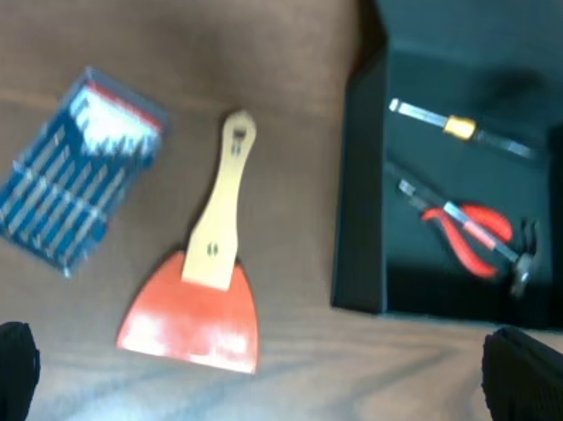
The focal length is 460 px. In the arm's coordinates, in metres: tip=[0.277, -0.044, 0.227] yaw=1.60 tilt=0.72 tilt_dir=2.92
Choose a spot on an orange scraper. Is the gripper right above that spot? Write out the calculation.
Orange scraper: at (190, 322)
Spot straight below the gripper: (186, 314)
Error right in the picture ≈ 0.004 m
Error up in the picture ≈ -0.006 m
Picture right, in the arm's axes = (cos(yaw), sin(yaw)) = (cos(1.60), sin(1.60)) = (-0.029, 1.000)
Picture up, in the arm's axes = (-sin(yaw), cos(yaw)) = (-1.000, -0.029)
Move = error right · picture right + error up · picture up = 0.004 · (-0.029, 1.000) + (-0.006) · (-1.000, -0.029) = (0.006, 0.004) m
Goal = tip + move = (0.277, -0.044) + (0.006, 0.004) = (0.283, -0.040) m
Length of the move = √(0.006² + 0.004²) = 0.007 m
Lined up (within 0.02 m)? 0.007 < 0.02, so yes
